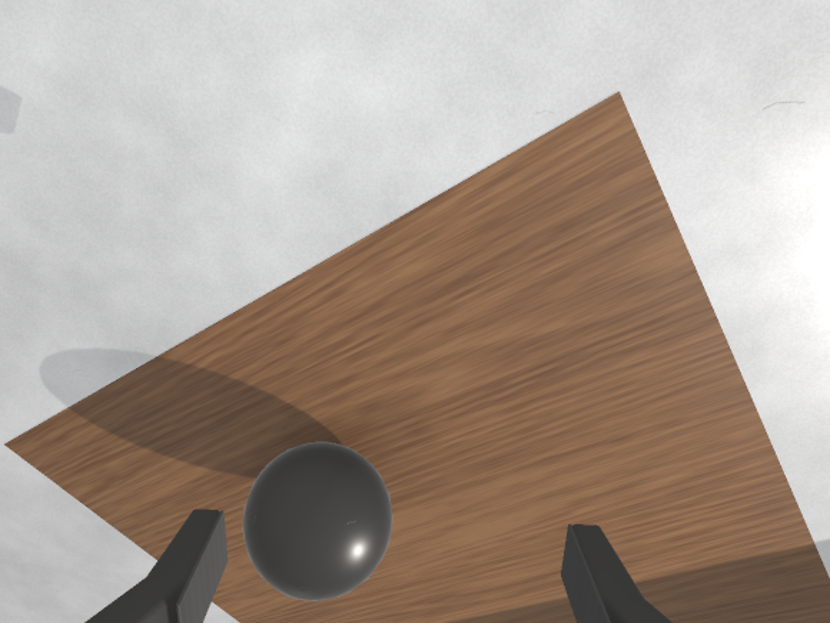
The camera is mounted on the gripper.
Operator: The ball — how far ahead of the fingertips along the approach axis? No need to be exact.
Robot: 6 cm
Operator: Determine the left-right offset of the ball from the fingertips. No need to be exact.
Robot: left 3 cm
Operator: Is the spot at (110,407) located on the left relative to the gripper in this image? Write 1 for yes and 0 for no.
Robot: 1
